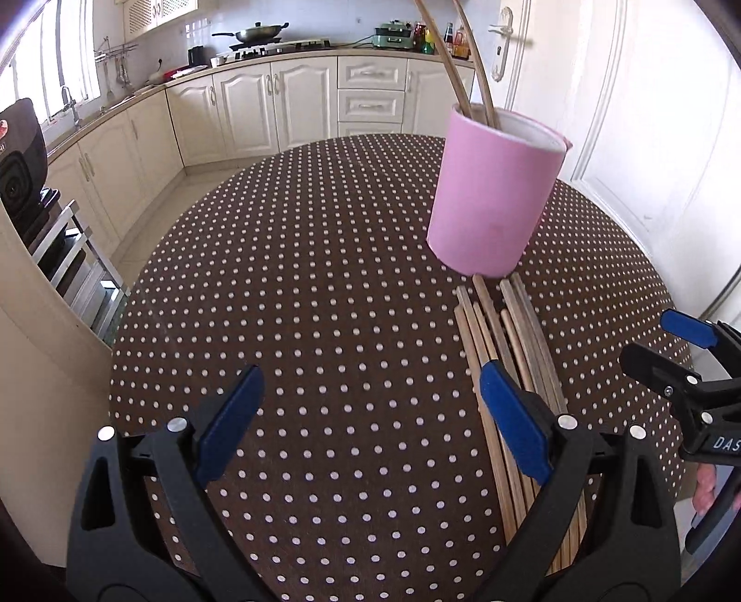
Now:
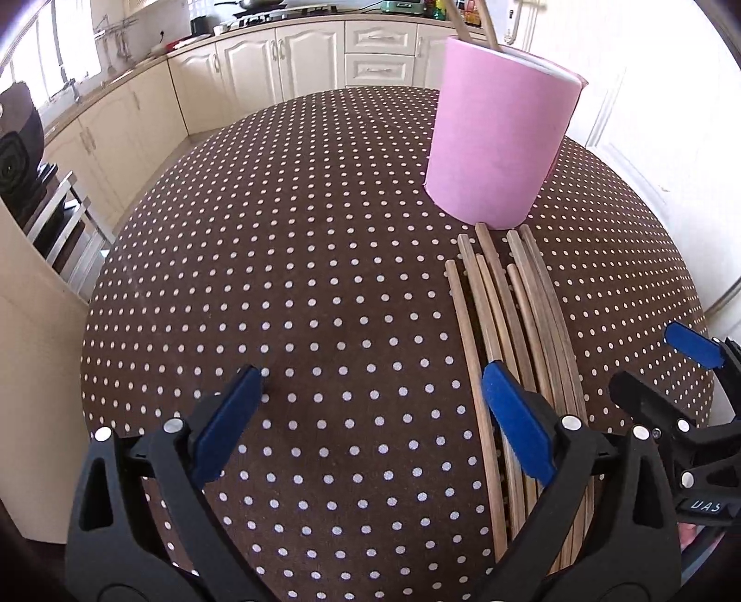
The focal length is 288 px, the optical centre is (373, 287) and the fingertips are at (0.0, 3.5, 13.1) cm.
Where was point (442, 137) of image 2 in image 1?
[445, 200]
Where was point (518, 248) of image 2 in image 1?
[509, 295]
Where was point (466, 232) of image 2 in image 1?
[464, 283]
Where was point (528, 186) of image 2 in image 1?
[519, 241]
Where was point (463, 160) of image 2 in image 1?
[463, 222]
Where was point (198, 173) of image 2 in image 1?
[215, 219]
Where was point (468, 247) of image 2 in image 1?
[466, 297]
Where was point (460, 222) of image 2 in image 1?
[459, 274]
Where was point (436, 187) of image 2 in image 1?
[438, 243]
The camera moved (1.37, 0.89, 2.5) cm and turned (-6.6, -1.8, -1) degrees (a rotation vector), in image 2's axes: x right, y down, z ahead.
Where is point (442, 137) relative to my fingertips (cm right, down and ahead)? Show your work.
Same point in image 1: (445, 200)
Lens distortion: too large to triangulate
Depth ~ 13.9 cm
Right of the camera ~ 3.7 cm
Down from the camera ~ -8.2 cm
Offset = (right, down, depth) - fingertips = (3.7, -8.2, 13.9) - (0.0, 3.5, 13.1) = (3.7, -11.7, 0.8) cm
Between the fingers? no
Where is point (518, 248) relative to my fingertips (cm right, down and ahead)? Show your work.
Same point in image 1: (509, 295)
Lens distortion: too large to triangulate
Depth ~ 14.4 cm
Right of the camera ~ 8.0 cm
Down from the camera ~ -2.1 cm
Offset = (right, down, depth) - fingertips = (8.0, -2.1, 14.4) - (0.0, 3.5, 13.1) = (8.0, -5.6, 1.3) cm
Between the fingers? no
